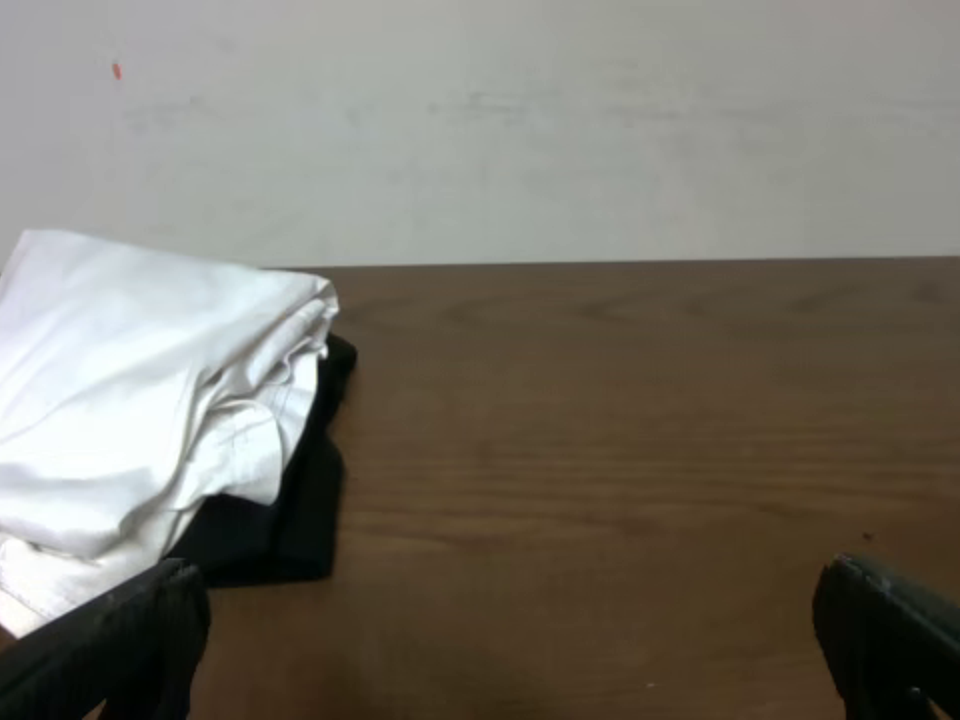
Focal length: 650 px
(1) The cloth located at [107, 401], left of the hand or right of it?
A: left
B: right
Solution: A
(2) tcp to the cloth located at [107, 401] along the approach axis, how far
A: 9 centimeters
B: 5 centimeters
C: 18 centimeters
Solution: C
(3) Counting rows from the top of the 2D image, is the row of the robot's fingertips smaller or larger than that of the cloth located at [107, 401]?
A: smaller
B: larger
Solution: B
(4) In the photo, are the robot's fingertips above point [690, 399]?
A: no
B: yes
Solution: A
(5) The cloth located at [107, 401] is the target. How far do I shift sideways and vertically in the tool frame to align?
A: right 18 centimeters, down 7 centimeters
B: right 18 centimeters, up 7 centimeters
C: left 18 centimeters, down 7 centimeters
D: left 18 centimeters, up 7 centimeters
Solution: C
